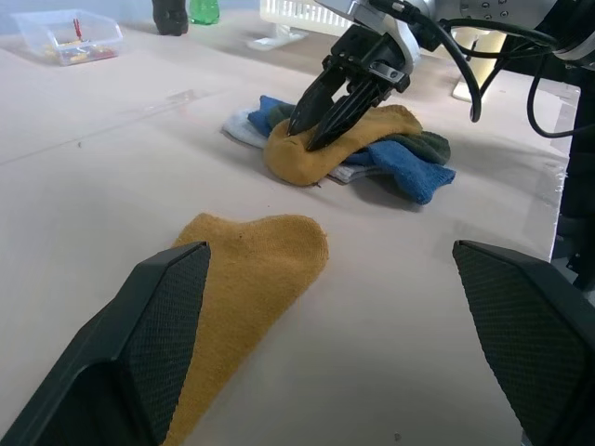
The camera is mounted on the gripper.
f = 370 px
The point at <517, 201> appears at a camera distance of 31.5 cm.
The point at <452, 212> appears at a camera distance of 29.1 cm.
The point at <337, 223> appears at a camera distance of 26.5 cm.
The point at <186, 342> appears at a camera distance of 8.2 cm.
The point at <298, 144> appears at a camera distance of 29.4 cm.
The point at <289, 130> appears at a camera distance of 30.8 cm.
The vector from the point at <186, 342> to the point at <517, 201> has a length of 32.1 cm.
